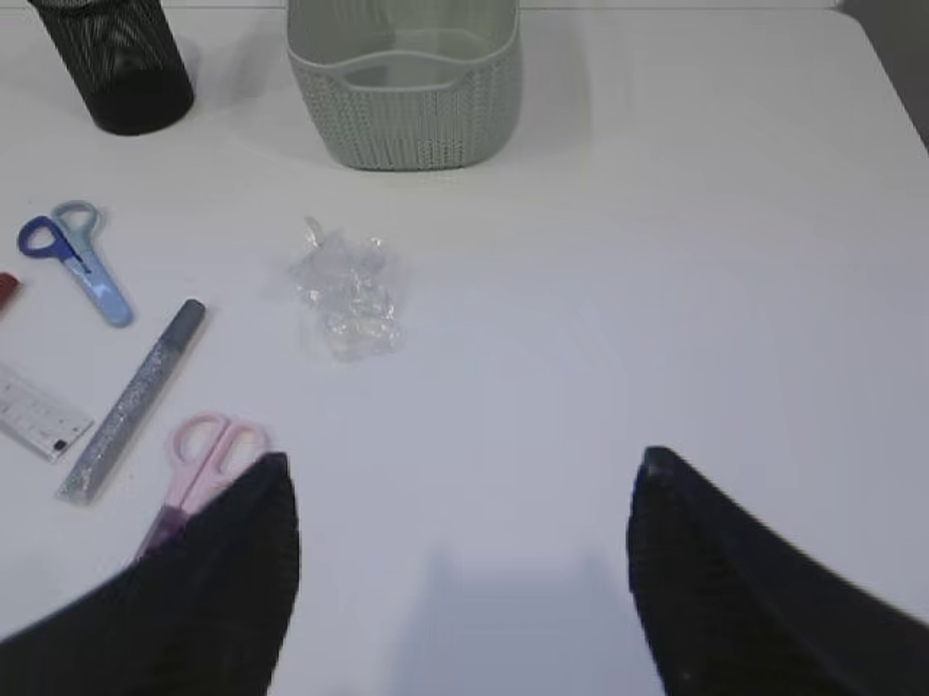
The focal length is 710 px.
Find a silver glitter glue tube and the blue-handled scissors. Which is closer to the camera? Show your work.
Silver glitter glue tube: at (97, 460), depth ≈ 37.2 cm
Blue-handled scissors: at (68, 247), depth ≈ 46.9 cm
Compare the depths: 37.2 < 46.9
Closer: silver glitter glue tube
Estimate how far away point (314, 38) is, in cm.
53.7
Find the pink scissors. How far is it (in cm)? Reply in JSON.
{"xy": [201, 477], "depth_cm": 37.0}
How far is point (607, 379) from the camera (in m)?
0.403
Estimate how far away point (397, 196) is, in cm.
50.0
